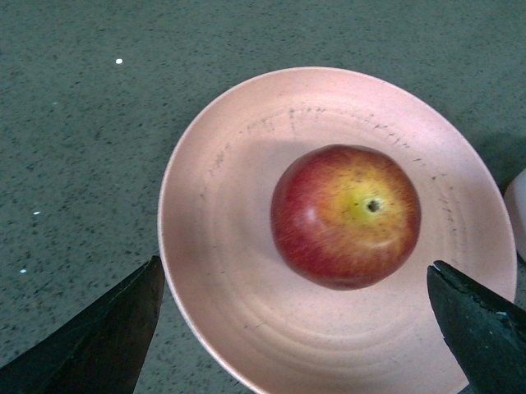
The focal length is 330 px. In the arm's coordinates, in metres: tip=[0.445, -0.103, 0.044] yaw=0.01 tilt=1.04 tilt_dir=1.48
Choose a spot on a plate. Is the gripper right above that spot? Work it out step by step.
Plate: pixel (291, 336)
Spot straight below the gripper: (245, 321)
Offset right in the image ≈ 0.028 m
Offset up in the image ≈ -0.007 m
Image right, in the arm's axes = (cos(yaw), sin(yaw)) = (cos(0.01), sin(0.01)) = (1.000, 0.010)
Image up, in the arm's axes = (-sin(yaw), cos(yaw)) = (-0.010, 1.000)
Move = offset right * image right + offset up * image up = 0.028 * (1.000, 0.010) + (-0.007) * (-0.010, 1.000) = (0.028, -0.007) m
New position = tip + move = (0.445, -0.103) + (0.028, -0.007) = (0.473, -0.110) m
Length of the move = sqrt(0.028^2 + (-0.007)^2) = 0.029 m
Lined up (within 0.02 m)? 0.029 >= 0.02, so no
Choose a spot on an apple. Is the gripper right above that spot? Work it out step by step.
Apple: pixel (346, 213)
Spot straight below the gripper: (245, 321)
Offset right in the image ≈ 0.035 m
Offset up in the image ≈ 0.038 m
Image right, in the arm's axes = (cos(yaw), sin(yaw)) = (cos(0.01), sin(0.01)) = (1.000, 0.010)
Image up, in the arm's axes = (-sin(yaw), cos(yaw)) = (-0.010, 1.000)
Move = offset right * image right + offset up * image up = 0.035 * (1.000, 0.010) + 0.038 * (-0.010, 1.000) = (0.035, 0.038) m
New position = tip + move = (0.445, -0.103) + (0.035, 0.038) = (0.480, -0.065) m
Length of the move = sqrt(0.035^2 + 0.038^2) = 0.052 m
Lined up (within 0.02 m)? 0.052 >= 0.02, so no
